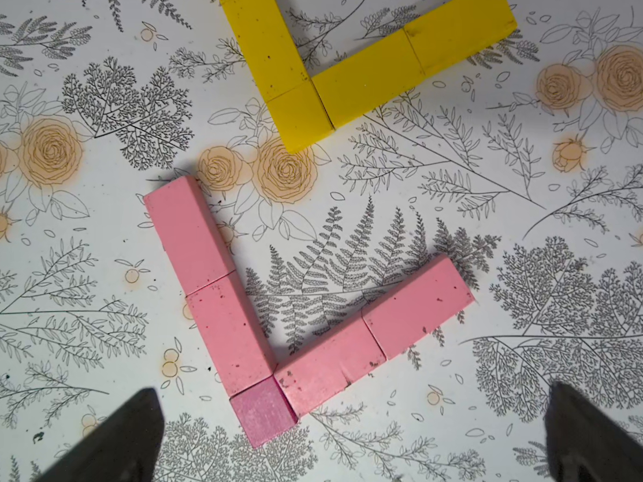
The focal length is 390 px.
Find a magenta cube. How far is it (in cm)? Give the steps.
Location: (264, 411)
Edge pixels: (250, 387), (276, 435)
Apparent size = sqrt((276 - 250)^2 + (435 - 387)^2) = 55 px
Actual size ≈ 3.1 cm
Distance = focal length * actual size / apparent size = 390 * 3.1 / 55 = 22.0 cm
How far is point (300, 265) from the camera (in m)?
0.244
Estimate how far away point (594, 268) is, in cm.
24.1
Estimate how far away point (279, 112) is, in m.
0.230
